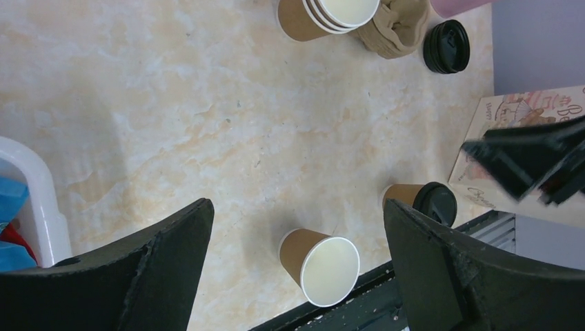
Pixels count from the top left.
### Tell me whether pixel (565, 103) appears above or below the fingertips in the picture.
Above

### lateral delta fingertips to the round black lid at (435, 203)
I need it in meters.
0.205 m right

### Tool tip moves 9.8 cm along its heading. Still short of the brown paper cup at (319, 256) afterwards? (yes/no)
No

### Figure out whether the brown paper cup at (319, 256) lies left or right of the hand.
Right

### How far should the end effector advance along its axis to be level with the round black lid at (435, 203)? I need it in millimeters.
161 mm

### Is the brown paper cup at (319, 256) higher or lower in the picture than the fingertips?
Lower

